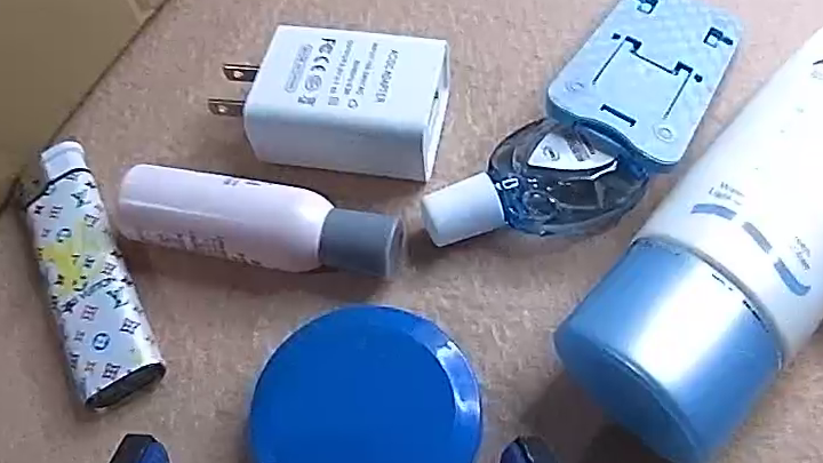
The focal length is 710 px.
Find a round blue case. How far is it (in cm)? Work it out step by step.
Pixel: (365, 417)
Opposite edges: (247, 421), (484, 421)
Apparent size = 484 - 247 = 237 px
Real size ≈ 5.0 cm
Distance from the camera = focal length * real size / apparent size = 710 * 5.0 / 237 = 15.0 cm
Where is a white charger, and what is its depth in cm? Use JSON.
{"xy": [356, 103], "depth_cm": 16.9}
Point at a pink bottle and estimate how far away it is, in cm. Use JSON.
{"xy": [237, 217], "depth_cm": 16.6}
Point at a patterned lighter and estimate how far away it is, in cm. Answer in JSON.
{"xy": [88, 286], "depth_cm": 17.4}
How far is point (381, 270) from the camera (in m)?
0.162
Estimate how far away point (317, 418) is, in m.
0.146
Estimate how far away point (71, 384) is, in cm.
17.5
